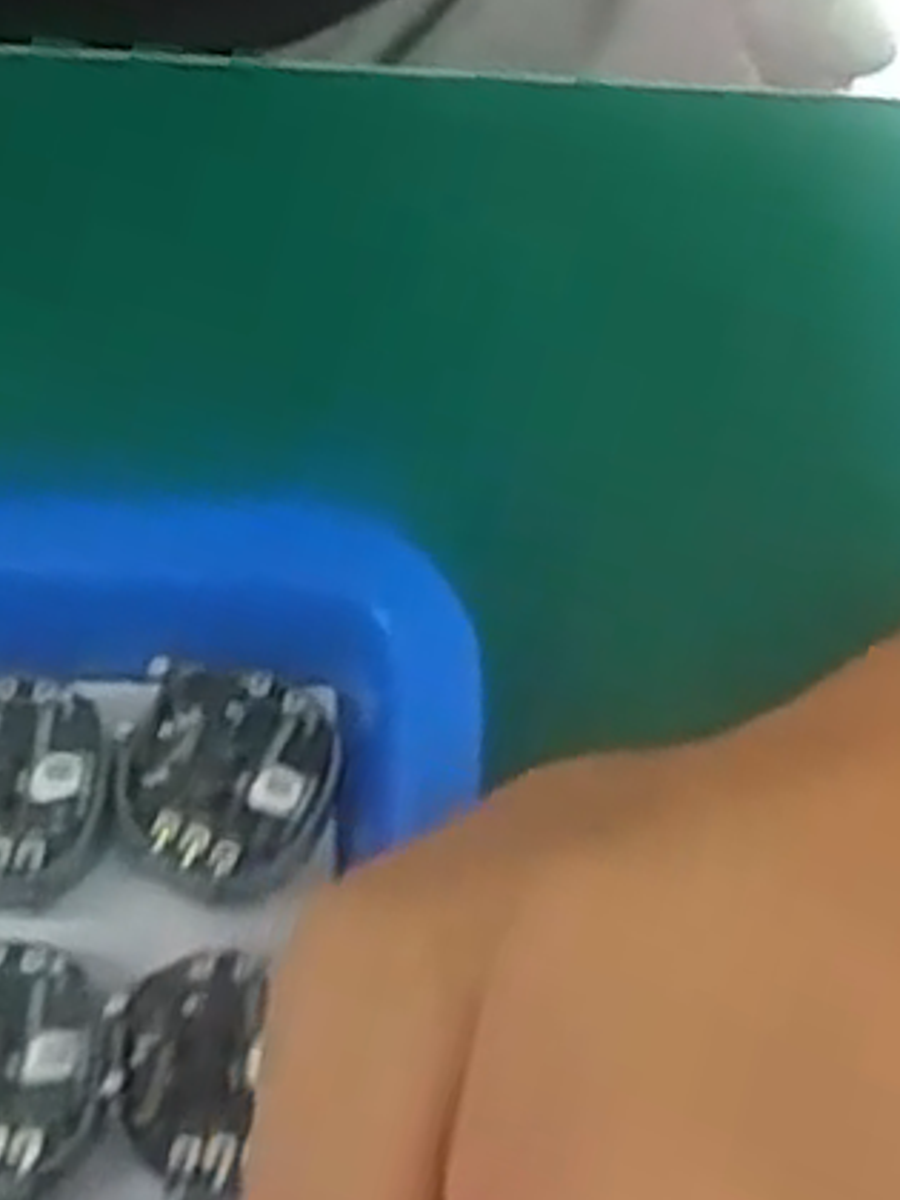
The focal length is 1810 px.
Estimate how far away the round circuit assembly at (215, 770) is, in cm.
21.8
